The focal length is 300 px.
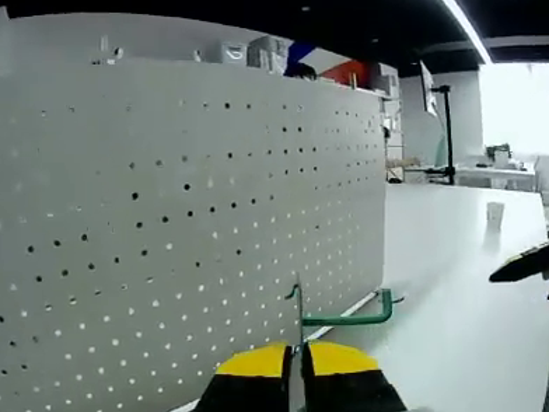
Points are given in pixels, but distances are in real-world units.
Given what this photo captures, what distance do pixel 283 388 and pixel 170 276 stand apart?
0.719 feet

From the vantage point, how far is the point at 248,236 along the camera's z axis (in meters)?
0.325

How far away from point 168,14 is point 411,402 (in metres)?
3.293

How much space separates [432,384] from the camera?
11.09 inches

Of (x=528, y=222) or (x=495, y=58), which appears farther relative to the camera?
(x=495, y=58)

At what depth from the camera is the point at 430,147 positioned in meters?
4.604

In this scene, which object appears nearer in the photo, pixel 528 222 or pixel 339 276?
pixel 339 276

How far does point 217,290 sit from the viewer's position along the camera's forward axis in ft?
0.999

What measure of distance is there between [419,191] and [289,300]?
4.984 ft

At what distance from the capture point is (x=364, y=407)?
59 mm

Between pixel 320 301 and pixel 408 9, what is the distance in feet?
12.945

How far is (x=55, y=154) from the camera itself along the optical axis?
0.614 ft

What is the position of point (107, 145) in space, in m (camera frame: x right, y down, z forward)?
(-0.141, -0.050, 0.217)

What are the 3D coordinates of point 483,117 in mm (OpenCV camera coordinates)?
(3811, -1645, 4267)

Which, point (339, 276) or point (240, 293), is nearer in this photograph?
point (240, 293)

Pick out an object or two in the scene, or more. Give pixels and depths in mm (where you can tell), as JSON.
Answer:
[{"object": "green hook", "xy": [336, 321]}, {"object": "white perforated mounting plate", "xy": [121, 227], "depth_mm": 232}]

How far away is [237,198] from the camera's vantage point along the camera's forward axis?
1.018 feet

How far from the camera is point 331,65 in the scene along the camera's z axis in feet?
13.388
